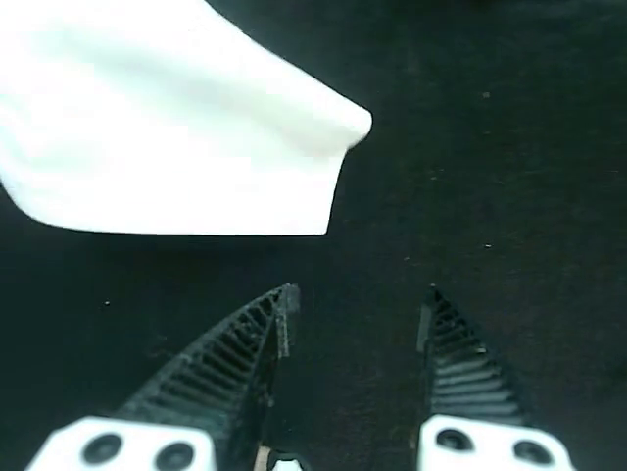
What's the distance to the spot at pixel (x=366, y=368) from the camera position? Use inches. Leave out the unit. 8.2
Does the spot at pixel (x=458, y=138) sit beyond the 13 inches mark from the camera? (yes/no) no
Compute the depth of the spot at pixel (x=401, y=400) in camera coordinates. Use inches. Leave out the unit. 8.4
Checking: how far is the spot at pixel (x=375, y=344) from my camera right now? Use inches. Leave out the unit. 8.1
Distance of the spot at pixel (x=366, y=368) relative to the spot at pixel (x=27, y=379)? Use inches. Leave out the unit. 6.3
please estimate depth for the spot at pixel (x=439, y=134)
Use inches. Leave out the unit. 7.3
